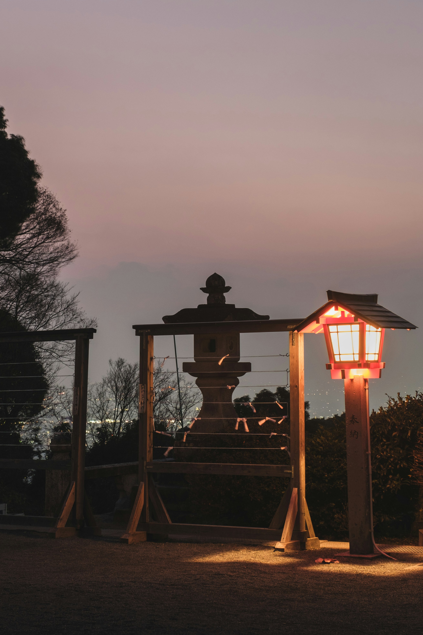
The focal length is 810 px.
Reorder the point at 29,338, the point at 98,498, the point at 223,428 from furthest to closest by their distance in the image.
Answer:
the point at 98,498, the point at 223,428, the point at 29,338

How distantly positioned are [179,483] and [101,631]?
29.2 ft

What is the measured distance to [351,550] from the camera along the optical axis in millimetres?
7998

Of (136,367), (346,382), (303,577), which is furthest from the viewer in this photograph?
(136,367)

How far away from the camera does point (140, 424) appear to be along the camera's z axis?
9.47m

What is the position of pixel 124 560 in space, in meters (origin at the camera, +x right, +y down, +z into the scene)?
(-0.83, 2.30, 7.79)

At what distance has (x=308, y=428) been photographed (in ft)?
56.4

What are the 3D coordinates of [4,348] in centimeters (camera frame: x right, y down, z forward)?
(-568, 84, 2233)

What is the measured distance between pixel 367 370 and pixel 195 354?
6.15 m

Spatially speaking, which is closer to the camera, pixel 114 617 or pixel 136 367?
pixel 114 617

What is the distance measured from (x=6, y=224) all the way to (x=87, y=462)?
6721 millimetres

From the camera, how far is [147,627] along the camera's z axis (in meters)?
4.96

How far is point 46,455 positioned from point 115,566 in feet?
43.0

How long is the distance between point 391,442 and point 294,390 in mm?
1872

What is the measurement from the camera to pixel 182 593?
6.08 meters

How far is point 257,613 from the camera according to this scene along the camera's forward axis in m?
5.43

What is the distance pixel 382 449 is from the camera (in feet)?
31.6

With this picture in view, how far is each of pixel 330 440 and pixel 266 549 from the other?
7.01 ft

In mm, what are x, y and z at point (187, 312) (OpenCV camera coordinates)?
(-423, -92, 14127)

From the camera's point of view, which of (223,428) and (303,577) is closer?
(303,577)

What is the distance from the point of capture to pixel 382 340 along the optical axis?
8.18 m

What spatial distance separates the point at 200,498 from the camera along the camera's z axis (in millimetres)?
10953

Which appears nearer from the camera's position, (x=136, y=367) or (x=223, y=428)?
(x=223, y=428)
